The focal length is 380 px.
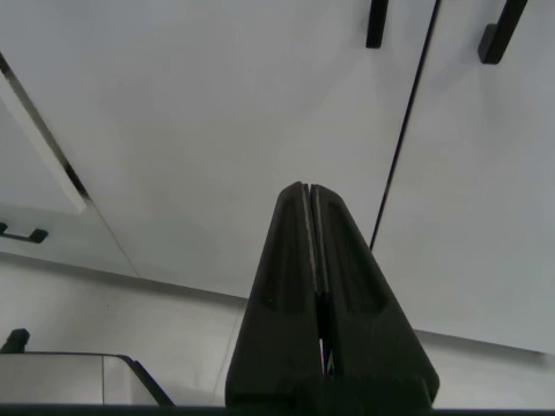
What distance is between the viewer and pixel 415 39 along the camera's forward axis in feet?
0.957

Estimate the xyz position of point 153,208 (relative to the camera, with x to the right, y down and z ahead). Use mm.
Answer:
(-171, 1, 528)

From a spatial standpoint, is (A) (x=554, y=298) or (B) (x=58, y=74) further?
(A) (x=554, y=298)

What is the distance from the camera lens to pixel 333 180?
0.425 meters

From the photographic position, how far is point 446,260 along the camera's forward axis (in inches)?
19.64

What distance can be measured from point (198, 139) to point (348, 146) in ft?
0.528

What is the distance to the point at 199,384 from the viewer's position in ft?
2.254

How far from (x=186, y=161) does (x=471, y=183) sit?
312 millimetres

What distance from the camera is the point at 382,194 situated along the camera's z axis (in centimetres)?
42.8

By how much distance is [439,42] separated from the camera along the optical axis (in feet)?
0.949

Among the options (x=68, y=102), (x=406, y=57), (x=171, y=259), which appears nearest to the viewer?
(x=406, y=57)

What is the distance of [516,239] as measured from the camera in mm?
442

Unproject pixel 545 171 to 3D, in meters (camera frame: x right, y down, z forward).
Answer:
(0.259, -0.035, 0.360)

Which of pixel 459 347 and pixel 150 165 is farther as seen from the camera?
pixel 459 347

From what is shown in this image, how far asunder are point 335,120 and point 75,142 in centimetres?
30.9

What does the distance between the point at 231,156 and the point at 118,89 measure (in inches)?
5.20

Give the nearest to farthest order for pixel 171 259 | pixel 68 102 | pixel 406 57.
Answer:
pixel 406 57 < pixel 68 102 < pixel 171 259

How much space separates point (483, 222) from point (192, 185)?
349mm

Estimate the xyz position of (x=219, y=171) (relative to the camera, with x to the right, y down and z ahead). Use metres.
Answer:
(-0.068, -0.043, 0.447)

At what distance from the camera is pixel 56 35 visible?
346 millimetres

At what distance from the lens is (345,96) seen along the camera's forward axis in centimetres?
34.0

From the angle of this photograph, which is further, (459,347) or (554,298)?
(459,347)

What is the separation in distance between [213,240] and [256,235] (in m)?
0.075
